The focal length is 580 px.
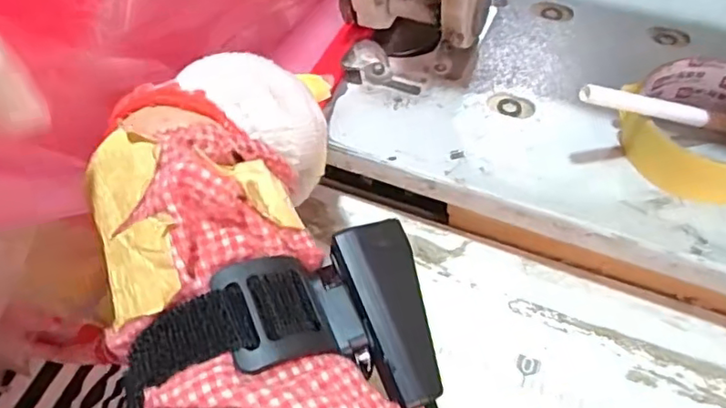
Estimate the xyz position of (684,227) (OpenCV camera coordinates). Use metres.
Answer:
(0.162, 0.012, 0.292)

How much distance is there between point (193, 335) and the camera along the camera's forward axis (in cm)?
17.4

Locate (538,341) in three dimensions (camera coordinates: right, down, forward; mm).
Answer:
(96, 75, 317)

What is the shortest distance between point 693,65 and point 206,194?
0.28 m

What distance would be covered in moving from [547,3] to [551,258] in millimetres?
184

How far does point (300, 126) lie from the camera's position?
0.849 ft

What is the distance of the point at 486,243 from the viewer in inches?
13.98

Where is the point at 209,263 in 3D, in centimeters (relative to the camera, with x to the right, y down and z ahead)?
(-4.9, 1.9, 18.6)

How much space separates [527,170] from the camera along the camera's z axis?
12.70 inches

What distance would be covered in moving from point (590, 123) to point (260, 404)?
26.5 centimetres

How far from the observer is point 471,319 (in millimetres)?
326

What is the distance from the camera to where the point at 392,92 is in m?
0.36

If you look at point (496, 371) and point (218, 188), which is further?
point (496, 371)

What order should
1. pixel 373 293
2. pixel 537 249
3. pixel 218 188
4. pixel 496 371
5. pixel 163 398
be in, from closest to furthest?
1. pixel 163 398
2. pixel 218 188
3. pixel 373 293
4. pixel 496 371
5. pixel 537 249

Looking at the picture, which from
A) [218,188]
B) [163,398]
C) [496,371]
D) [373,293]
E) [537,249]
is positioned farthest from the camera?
[537,249]

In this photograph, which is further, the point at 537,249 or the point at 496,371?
the point at 537,249

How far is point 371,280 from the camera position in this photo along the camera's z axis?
214 millimetres

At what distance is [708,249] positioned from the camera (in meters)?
0.28

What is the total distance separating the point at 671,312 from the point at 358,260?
210 mm

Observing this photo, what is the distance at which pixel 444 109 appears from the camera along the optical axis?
0.35 m

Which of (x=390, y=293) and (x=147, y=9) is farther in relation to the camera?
(x=147, y=9)

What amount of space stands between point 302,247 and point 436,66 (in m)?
0.20

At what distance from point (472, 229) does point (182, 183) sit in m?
0.22
